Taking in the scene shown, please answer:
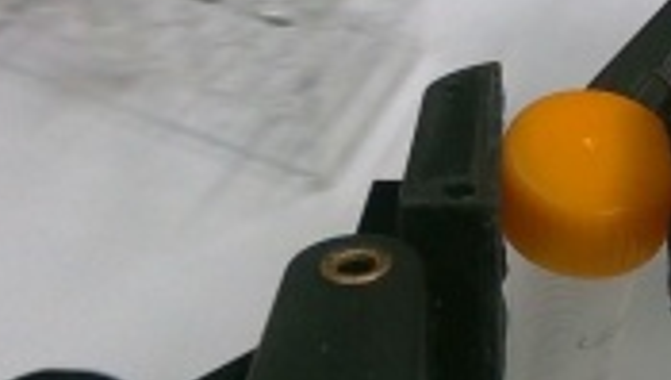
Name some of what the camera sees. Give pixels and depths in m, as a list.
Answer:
- orange cap (588, 178): 0.089 m

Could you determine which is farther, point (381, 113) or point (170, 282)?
point (381, 113)

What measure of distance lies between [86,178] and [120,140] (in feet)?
0.060

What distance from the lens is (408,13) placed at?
0.314 m

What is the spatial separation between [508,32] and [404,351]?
0.289 m

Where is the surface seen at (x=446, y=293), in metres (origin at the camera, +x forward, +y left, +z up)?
(0.079, -0.011, -0.010)

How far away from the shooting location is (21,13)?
34.3 cm

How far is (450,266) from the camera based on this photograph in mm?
77

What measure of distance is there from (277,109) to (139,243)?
6.6cm

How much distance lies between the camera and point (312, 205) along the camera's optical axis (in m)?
0.283

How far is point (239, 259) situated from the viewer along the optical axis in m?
0.271

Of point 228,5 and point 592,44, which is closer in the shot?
point 228,5

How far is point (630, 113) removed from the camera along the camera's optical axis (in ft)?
0.318

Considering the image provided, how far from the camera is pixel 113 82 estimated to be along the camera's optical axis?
322 mm

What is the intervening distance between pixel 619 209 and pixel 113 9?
0.225 m

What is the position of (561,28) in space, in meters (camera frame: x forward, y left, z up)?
(0.334, -0.094, 0.067)

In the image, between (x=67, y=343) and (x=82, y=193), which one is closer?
(x=67, y=343)

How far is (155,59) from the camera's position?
0.302 metres
